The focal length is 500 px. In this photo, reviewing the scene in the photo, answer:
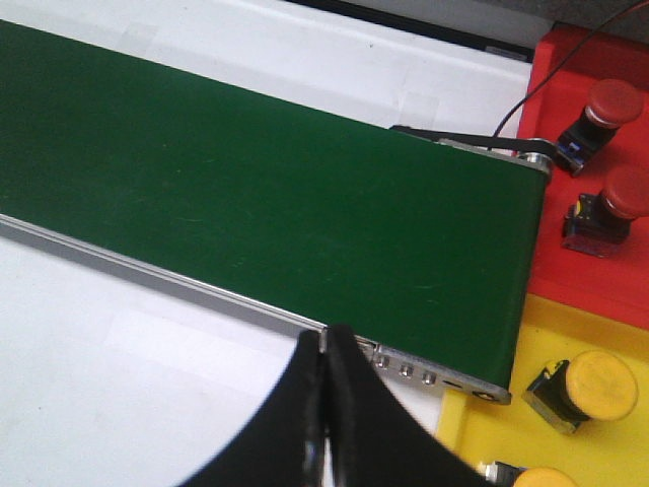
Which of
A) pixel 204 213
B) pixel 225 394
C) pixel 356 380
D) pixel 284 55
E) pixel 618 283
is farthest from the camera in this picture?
pixel 284 55

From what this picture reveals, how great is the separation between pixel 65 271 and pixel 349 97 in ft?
0.906

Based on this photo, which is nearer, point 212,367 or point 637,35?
point 212,367

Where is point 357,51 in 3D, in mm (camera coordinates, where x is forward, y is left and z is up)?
(473, -34, 171)

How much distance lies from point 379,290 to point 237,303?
8.8 centimetres

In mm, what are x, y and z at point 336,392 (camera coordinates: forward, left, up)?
(87, -3, -28)

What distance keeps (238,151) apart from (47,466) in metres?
0.243

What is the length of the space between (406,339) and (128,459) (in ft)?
0.658

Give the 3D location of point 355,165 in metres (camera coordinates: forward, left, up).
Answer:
(0.342, -0.024, 0.045)

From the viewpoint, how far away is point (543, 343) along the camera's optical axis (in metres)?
0.358

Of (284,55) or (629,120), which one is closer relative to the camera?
(629,120)

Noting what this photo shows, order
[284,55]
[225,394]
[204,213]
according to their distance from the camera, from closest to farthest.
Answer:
[204,213], [225,394], [284,55]

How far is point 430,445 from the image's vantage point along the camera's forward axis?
0.225 feet

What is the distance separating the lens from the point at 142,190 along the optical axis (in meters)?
0.334

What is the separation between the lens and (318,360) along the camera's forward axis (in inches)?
3.77

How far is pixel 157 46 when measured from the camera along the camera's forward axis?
1.564 ft

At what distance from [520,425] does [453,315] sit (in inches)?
4.11

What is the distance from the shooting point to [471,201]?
329mm

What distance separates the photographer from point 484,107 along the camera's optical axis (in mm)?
446

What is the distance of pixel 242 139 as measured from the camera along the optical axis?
0.350 metres

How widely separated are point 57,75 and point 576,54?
0.426m

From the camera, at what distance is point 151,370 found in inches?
13.97

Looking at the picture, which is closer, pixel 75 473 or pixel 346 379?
pixel 346 379
